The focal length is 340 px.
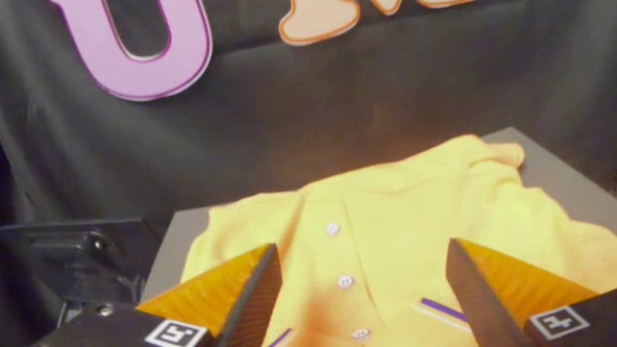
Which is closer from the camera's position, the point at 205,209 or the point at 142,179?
the point at 205,209

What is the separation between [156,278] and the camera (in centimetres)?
25.7

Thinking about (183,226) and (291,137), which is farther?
(291,137)

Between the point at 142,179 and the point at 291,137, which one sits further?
the point at 142,179

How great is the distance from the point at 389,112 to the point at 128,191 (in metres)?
0.521

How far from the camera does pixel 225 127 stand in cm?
52.6

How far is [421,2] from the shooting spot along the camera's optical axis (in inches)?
15.10

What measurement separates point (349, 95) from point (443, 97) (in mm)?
149

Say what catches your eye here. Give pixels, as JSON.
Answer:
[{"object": "yellow polo shirt", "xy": [409, 241]}]

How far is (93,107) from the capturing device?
509mm

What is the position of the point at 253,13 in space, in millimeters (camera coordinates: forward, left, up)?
(398, 80, 235)

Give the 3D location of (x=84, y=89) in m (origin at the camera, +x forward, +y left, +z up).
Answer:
(0.487, 0.398, 0.138)

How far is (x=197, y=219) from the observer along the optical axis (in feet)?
1.056

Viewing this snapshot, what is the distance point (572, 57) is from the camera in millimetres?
432

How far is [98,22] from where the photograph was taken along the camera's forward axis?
403 mm

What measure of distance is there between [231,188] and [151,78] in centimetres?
25.4

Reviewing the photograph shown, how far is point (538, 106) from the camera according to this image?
19.48 inches

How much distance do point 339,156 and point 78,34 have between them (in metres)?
0.498
